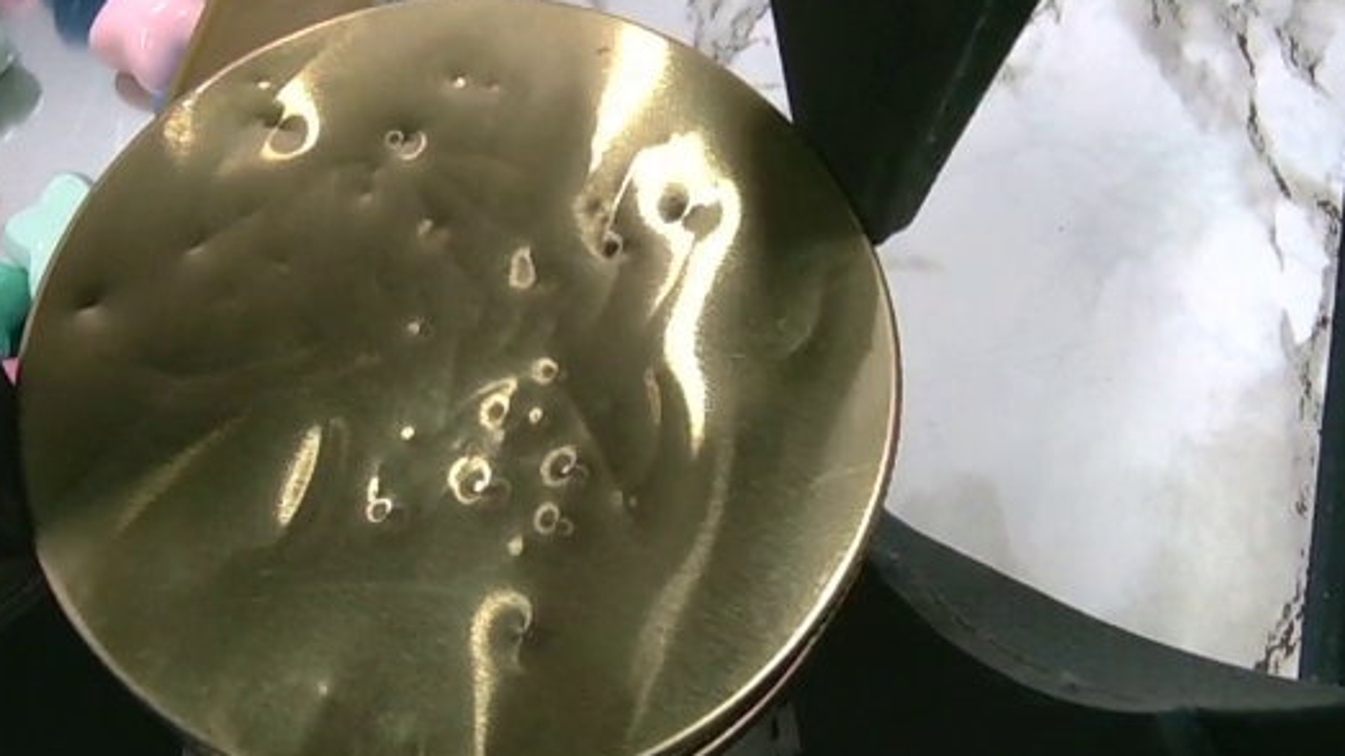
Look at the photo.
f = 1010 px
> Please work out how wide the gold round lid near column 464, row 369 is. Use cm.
7.8 cm
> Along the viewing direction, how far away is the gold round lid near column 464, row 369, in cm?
9.0 cm
